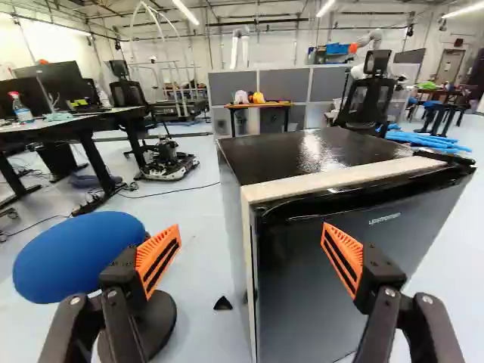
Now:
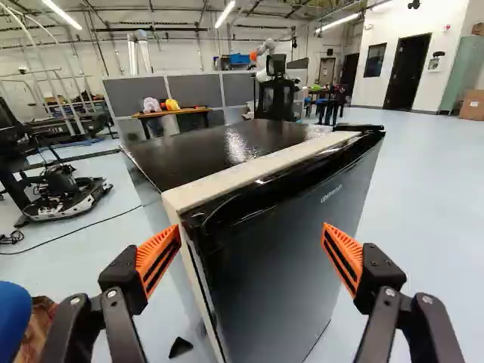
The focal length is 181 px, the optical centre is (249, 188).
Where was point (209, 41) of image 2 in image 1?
[307, 31]
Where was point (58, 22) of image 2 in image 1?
[181, 18]
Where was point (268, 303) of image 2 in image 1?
[302, 292]
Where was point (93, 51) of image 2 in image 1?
[204, 45]
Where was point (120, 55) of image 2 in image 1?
[224, 48]
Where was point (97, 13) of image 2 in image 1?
[211, 9]
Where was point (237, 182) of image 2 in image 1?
[298, 190]
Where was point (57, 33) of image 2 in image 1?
[180, 28]
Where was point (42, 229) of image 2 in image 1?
[150, 185]
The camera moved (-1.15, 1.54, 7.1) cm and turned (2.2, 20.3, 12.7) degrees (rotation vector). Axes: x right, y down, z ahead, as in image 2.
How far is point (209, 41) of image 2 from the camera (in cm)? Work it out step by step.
In image 1: (307, 31)
Lens distortion: small
With the camera's turn undone = (307, 31) rotated by (-2.2, -20.3, -12.7) degrees = (208, 43)
Parallax in y = 43 - 41 = 2 px, too small to triangulate
Depth ~ 578.6 cm
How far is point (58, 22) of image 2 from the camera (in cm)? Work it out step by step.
In image 1: (181, 18)
Lens distortion: too large to triangulate
Depth ~ 385.0 cm
